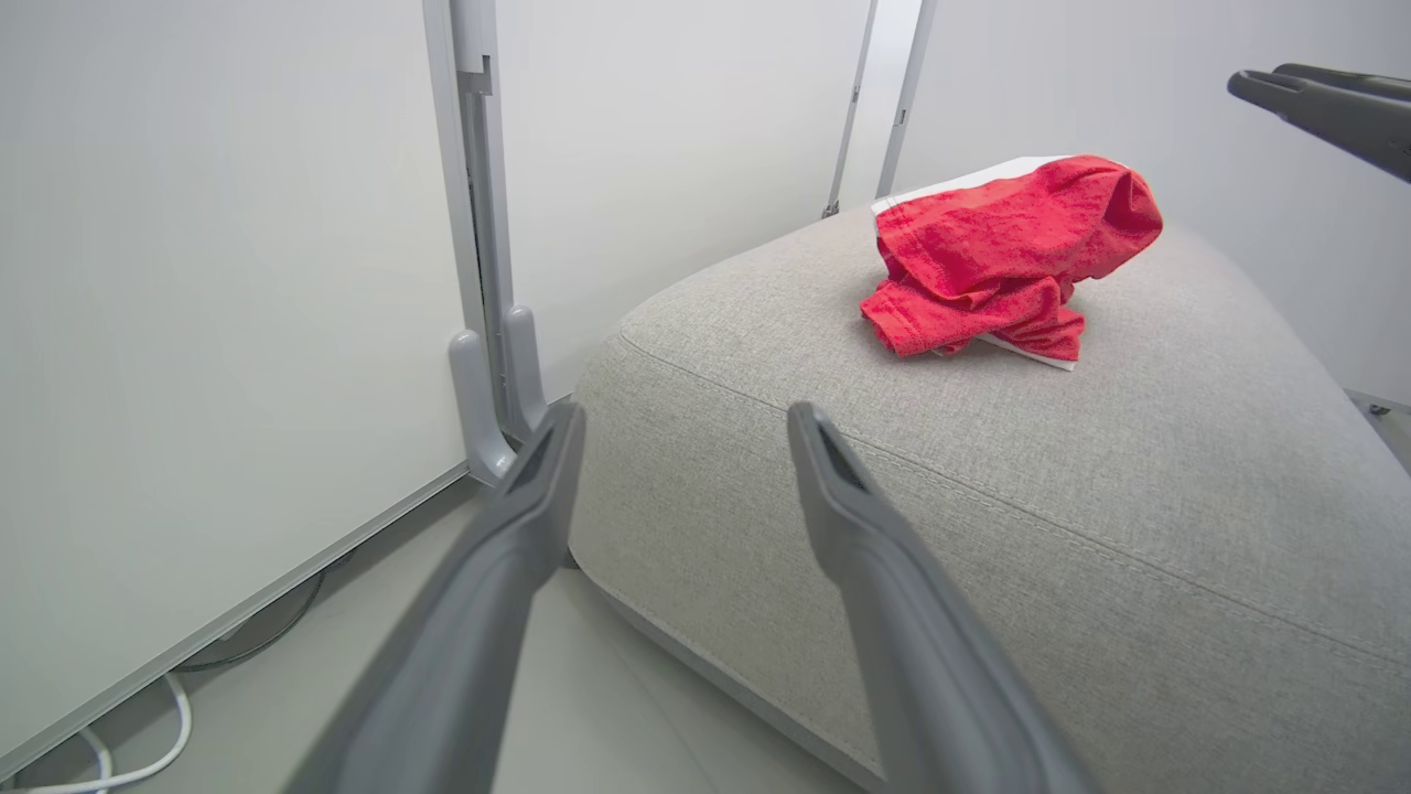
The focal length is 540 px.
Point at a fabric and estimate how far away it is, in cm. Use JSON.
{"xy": [992, 246], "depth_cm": 32.2}
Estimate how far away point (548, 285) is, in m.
0.671
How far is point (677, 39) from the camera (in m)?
0.718
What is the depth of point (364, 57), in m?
0.406
